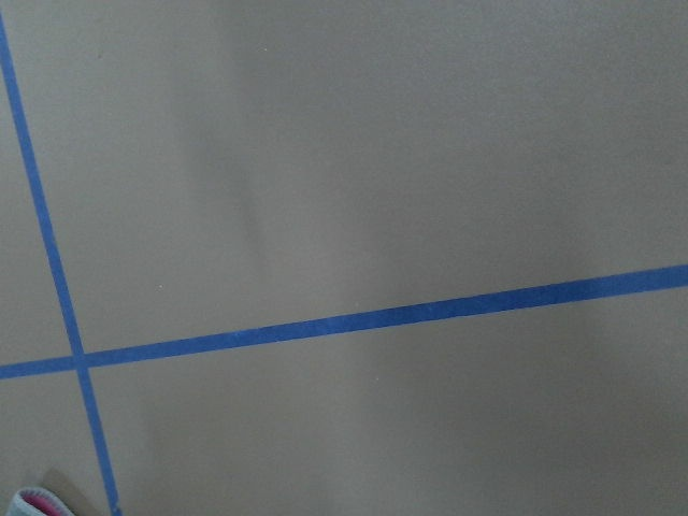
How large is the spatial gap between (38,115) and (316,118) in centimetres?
19.4

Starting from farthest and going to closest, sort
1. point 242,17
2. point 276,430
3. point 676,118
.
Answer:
point 276,430 → point 242,17 → point 676,118

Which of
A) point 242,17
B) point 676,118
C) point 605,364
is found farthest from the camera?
point 242,17

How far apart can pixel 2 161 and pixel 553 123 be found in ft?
1.140

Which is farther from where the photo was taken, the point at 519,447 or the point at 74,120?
the point at 74,120

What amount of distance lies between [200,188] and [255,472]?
0.585 ft

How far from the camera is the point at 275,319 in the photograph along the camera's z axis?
292 mm

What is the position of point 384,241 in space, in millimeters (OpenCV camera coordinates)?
(21, -8, 267)

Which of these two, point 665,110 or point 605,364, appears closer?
point 665,110

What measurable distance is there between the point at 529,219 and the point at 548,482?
138 mm

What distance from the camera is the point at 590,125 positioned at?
0.760 feet

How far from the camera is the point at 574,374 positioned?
0.248 meters

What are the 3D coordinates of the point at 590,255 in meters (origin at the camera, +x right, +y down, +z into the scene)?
(0.119, 0.000, 0.239)

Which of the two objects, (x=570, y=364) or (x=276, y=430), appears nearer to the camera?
(x=570, y=364)

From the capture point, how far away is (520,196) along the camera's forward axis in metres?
0.244

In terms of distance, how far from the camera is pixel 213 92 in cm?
28.5

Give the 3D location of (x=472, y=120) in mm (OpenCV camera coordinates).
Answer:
(64, -67, 246)

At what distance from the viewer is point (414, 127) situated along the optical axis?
10.03 inches

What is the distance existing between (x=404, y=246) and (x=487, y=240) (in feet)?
0.139

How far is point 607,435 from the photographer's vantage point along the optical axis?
247 mm

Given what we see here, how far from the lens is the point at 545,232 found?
0.798 feet

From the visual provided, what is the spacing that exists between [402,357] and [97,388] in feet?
0.699

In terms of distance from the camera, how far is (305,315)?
0.286 metres
